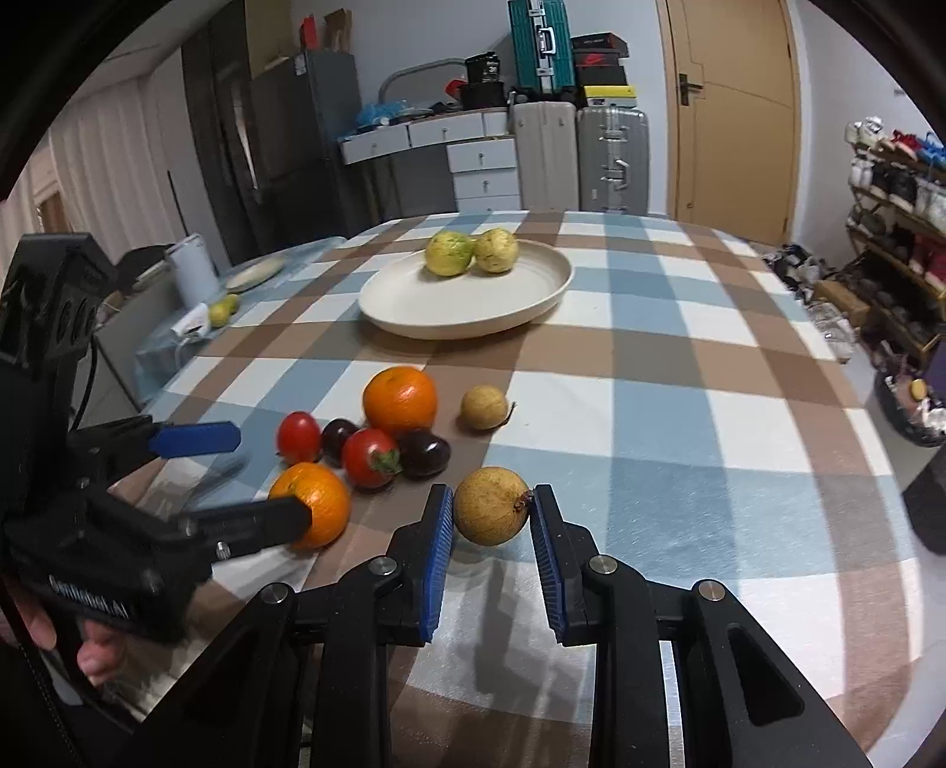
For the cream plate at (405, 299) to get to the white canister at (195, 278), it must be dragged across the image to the left.
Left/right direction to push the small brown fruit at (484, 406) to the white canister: left.
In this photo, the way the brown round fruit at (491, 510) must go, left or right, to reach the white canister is left.
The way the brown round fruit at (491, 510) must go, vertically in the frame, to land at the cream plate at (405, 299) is up.
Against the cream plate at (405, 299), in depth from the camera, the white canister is farther.
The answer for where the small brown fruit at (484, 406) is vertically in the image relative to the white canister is down.
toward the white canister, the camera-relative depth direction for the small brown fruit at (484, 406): farther
